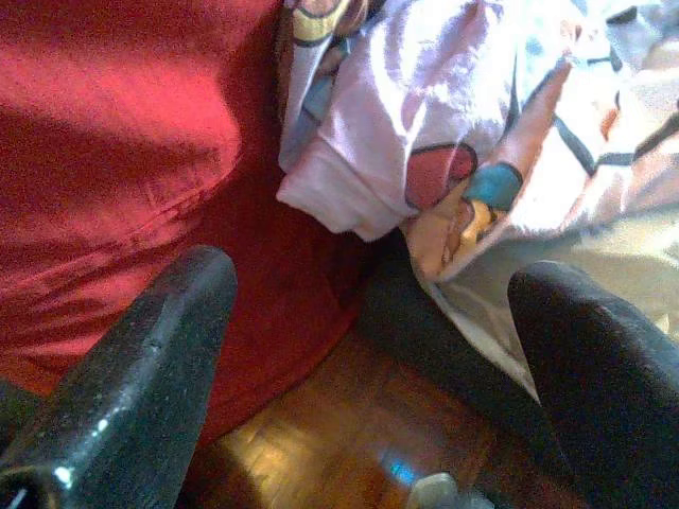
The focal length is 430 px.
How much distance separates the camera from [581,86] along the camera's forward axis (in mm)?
283

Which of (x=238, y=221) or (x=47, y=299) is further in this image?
(x=238, y=221)

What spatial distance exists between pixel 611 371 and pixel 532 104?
0.268 metres

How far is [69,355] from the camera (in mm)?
290

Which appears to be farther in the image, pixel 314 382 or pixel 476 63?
pixel 314 382

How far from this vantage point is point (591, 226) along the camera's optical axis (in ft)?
0.975

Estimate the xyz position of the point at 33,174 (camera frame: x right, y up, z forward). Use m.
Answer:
(-0.119, 0.031, 0.166)

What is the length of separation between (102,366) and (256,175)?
0.883ft

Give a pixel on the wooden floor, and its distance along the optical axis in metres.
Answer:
[350, 435], 0.617 metres

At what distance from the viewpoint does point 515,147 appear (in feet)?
0.908

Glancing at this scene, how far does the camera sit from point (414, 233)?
13.36 inches

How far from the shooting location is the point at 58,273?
224mm

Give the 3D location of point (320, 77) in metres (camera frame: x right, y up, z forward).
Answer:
(-0.013, 0.122, 0.296)

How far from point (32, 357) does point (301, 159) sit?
21.4cm

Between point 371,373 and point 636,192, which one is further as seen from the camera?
point 371,373

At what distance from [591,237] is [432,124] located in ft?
0.457

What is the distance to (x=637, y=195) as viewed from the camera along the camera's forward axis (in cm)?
27.6

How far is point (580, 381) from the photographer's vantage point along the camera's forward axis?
0.075 metres
